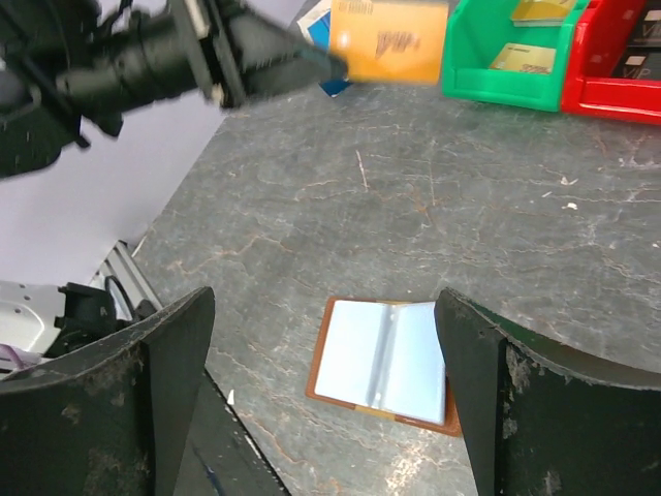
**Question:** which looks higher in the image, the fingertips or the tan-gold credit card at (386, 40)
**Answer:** the tan-gold credit card at (386, 40)

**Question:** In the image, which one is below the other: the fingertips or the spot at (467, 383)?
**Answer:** the spot at (467, 383)

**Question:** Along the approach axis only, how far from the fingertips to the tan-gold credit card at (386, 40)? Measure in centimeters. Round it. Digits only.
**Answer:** 21

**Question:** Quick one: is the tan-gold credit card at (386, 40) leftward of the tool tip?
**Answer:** no

